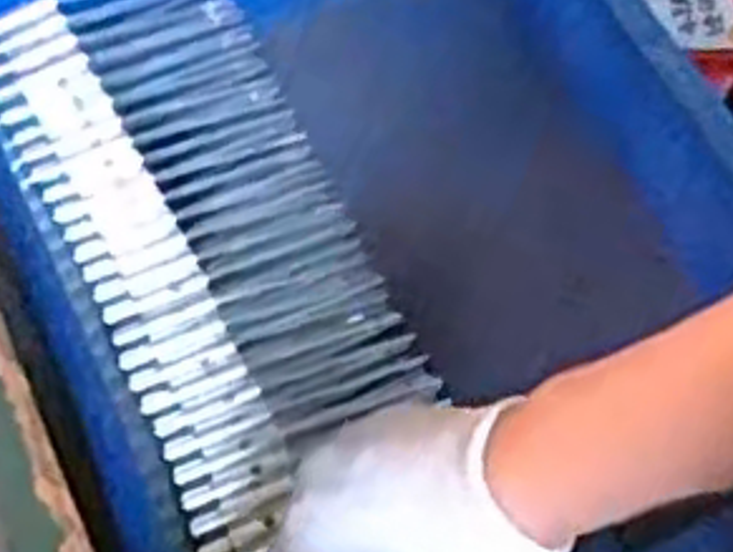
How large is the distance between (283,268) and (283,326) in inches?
1.30

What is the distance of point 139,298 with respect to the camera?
0.649 meters

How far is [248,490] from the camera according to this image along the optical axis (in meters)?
0.610

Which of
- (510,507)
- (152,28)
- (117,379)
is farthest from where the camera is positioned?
(152,28)

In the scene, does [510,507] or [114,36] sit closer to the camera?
[510,507]

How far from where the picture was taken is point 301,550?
0.511m

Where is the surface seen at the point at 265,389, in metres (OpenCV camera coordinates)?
(-0.046, 0.051, 0.633)

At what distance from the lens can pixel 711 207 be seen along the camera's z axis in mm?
618

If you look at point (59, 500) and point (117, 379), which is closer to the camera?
point (59, 500)

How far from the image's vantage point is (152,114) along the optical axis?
686 mm

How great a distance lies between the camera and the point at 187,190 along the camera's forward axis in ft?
2.232

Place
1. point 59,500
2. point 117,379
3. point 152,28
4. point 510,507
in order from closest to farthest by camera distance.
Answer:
1. point 59,500
2. point 510,507
3. point 117,379
4. point 152,28

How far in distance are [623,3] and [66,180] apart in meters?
0.268

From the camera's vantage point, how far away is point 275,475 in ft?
2.016

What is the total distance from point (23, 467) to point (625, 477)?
0.209 metres

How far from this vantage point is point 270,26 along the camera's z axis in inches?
28.15

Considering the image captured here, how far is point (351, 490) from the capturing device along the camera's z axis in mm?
513

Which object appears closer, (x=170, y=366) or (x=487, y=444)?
(x=487, y=444)

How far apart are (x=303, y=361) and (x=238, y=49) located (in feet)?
0.558

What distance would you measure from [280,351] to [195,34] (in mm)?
172

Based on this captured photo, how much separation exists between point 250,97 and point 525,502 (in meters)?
0.297

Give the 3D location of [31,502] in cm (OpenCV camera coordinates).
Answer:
(-8.7, 5.9, 35.8)

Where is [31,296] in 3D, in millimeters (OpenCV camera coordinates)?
(-144, 9, 595)
